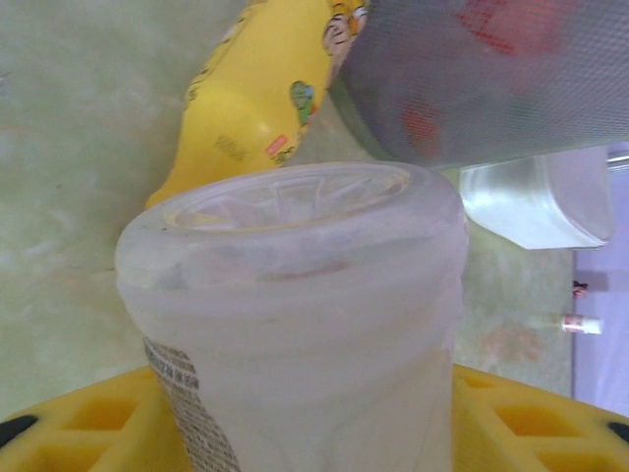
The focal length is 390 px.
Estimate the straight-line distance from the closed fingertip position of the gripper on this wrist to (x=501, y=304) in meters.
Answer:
0.47

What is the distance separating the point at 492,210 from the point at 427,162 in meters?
0.14

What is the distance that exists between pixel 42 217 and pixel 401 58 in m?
0.23

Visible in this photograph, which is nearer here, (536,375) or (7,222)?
(7,222)

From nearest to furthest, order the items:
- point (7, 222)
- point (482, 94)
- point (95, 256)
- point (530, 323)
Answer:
point (7, 222), point (95, 256), point (482, 94), point (530, 323)

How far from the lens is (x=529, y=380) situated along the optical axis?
530mm

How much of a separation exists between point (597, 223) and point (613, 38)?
357 mm

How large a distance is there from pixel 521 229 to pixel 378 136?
0.25 metres

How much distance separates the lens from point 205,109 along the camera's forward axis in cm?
18.7

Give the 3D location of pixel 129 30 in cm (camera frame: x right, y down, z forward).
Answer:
(-10.4, -11.5, 21.5)

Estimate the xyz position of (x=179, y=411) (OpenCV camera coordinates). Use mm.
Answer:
(-24, 31, 68)

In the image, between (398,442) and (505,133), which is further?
(505,133)

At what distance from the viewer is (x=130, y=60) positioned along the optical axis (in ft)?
0.70

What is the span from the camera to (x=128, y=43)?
0.21 meters

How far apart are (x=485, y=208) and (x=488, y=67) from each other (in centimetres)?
23.2

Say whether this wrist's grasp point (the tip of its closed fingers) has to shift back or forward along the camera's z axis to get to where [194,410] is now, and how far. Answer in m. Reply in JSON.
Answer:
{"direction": "back", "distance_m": 0.032}

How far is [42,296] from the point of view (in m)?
0.18

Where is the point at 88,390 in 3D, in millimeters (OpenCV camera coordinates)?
(-42, 29, 71)

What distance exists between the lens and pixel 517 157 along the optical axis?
1.003ft

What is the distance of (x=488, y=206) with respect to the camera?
0.42 m

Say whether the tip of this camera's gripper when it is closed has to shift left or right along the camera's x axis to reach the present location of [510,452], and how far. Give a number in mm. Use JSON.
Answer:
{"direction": "right", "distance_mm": 27}

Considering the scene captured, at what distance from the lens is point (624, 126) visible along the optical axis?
9.01 inches

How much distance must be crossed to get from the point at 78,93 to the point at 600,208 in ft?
1.84

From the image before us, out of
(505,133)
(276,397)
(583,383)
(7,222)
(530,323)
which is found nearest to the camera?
(276,397)

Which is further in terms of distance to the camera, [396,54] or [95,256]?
[396,54]

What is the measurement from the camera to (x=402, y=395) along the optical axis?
2.50 inches

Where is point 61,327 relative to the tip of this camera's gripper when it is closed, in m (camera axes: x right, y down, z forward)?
(-0.122, 0.014, 0.088)
